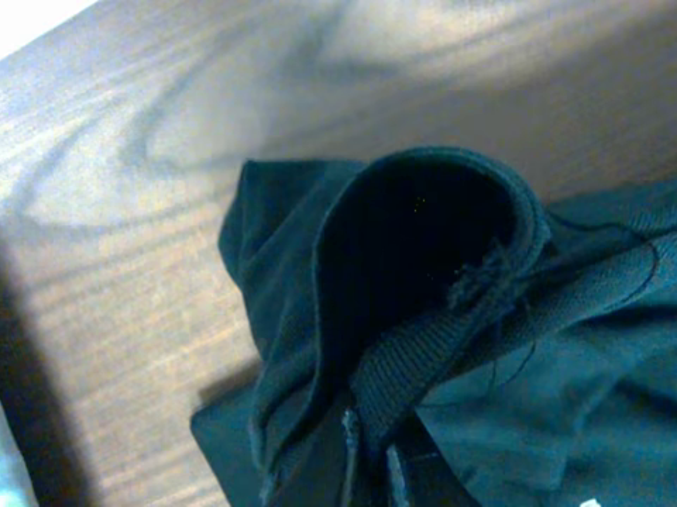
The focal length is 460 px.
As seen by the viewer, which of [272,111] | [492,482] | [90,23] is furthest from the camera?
[90,23]

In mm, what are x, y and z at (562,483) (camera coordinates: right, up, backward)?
(113, -117, -223)

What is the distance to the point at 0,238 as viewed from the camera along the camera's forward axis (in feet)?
0.94

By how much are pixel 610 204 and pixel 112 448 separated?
0.30 m

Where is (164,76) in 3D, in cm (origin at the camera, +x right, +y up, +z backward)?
(-10.1, 10.4, -27.5)

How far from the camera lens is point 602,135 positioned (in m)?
0.23

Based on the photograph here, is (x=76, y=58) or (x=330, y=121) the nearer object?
(x=330, y=121)

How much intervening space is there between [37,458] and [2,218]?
143 millimetres

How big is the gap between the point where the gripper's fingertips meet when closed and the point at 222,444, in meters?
0.18

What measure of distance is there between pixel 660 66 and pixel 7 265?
1.269ft

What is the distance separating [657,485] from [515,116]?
20.2 cm

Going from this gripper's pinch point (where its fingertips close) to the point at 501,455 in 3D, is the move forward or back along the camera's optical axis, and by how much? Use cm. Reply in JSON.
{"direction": "forward", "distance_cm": 13.2}

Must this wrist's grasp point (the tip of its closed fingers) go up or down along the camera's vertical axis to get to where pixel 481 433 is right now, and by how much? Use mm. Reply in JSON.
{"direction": "down", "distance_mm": 58}

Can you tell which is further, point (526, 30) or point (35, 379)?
point (35, 379)

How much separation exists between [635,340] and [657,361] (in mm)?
19

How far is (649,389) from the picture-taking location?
0.723 ft

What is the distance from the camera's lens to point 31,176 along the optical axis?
28.6 cm

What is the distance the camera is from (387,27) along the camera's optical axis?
0.834 ft

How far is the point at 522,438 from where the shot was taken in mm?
225

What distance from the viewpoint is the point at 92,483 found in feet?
0.89

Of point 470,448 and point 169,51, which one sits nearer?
point 470,448

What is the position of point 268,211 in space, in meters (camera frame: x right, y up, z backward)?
(-0.037, 0.023, -0.252)

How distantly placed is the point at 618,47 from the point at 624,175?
0.07 m

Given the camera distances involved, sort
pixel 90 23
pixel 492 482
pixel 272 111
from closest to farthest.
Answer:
1. pixel 492 482
2. pixel 272 111
3. pixel 90 23

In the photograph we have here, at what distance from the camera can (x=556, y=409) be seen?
22.4 centimetres

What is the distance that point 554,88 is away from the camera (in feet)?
0.78

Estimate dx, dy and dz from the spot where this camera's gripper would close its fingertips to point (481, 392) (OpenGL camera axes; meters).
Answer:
(0.067, -0.037, -0.135)
